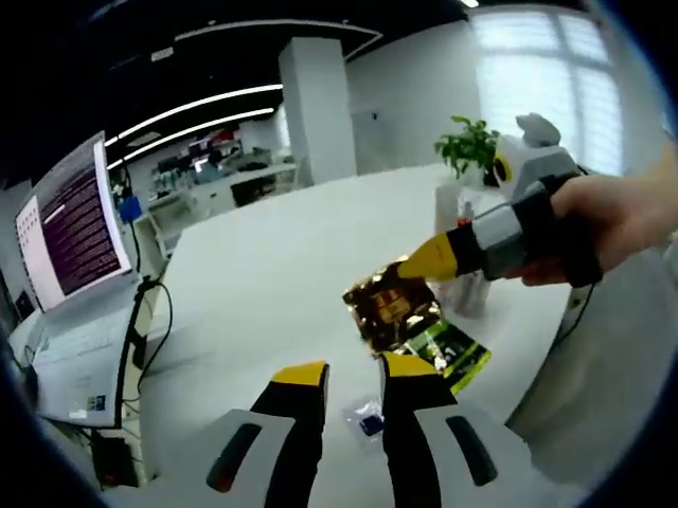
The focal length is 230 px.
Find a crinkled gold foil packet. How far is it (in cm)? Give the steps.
Position in the image: (392, 307)
Opposite edges: (358, 326), (427, 285)
Apparent span = √((427 − 358)² + (326 − 285)²) = 80 px
Actual span ≈ 6.2 cm
Distance from the camera = focal length × actual span ÷ apparent span = 230 × 6.2 ÷ 80 = 17.8 cm
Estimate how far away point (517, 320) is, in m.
0.266
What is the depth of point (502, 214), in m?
0.118
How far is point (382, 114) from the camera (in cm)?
295.4
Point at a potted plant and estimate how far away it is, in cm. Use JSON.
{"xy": [467, 152], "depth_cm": 83.0}
